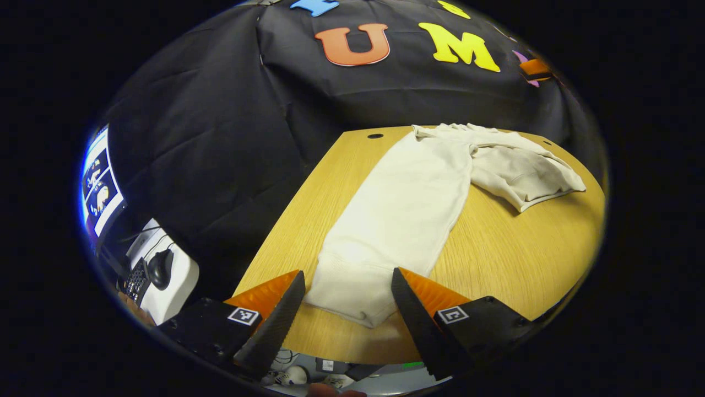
Which is closer to the camera if you compare the surface at (286, 178) and the sleeve at (396, 215)?
(1) the sleeve at (396, 215)
(2) the surface at (286, 178)
-> 1
Along the viewing direction, how far away is the surface at (371, 275)?
(1) 5.5 inches
(2) 9.1 inches
-> 1
Looking at this photo, what's the depth of the surface at (475, 154)?
(1) 5.2 inches
(2) 1.1 inches
(3) 11.1 inches
(4) 2.4 inches
-> 3
How far does the surface at (342, 273) lie from the point of view of this shot?
(1) 5.6 inches
(2) 12.2 inches
-> 1
Work out how far the surface at (256, 205) is from the camera's viewpoint.
(1) 14.0 inches
(2) 43.9 inches
(3) 7.9 inches
(4) 24.8 inches
-> 4
From where this photo was taken, how far away is the surface at (320, 289)?
(1) 5.3 inches
(2) 2.5 inches
-> 1
